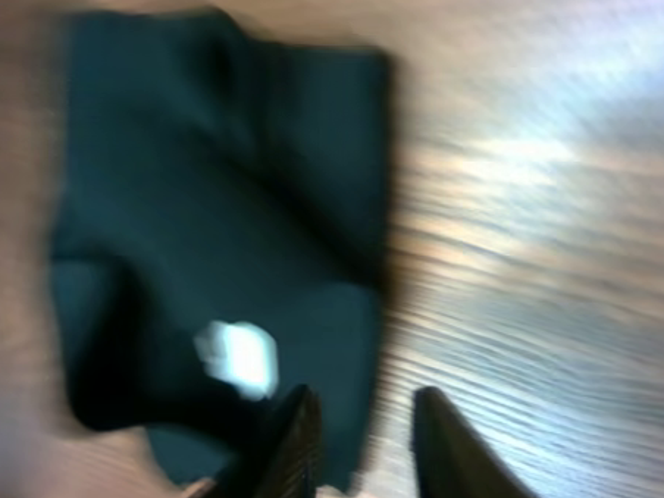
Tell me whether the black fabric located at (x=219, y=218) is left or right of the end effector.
left
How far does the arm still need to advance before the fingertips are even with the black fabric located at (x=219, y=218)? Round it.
12 centimeters
